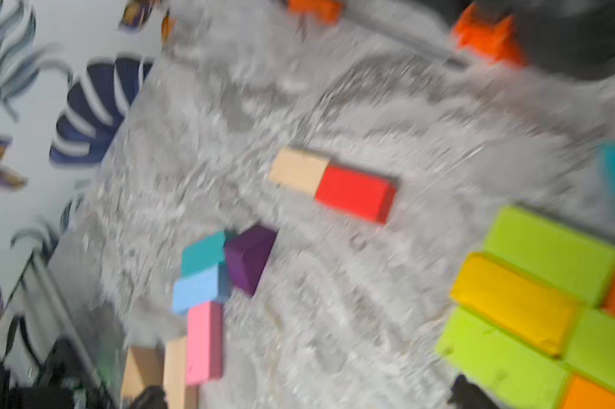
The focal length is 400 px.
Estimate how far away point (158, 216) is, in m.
0.460
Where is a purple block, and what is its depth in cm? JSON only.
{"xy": [250, 247], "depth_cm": 33.3}
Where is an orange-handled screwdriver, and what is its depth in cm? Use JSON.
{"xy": [305, 2], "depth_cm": 40.8}
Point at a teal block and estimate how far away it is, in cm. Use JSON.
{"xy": [202, 253], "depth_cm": 37.6}
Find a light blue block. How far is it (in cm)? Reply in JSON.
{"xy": [206, 287], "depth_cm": 35.5}
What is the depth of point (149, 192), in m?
0.487
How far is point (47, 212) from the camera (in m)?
0.623
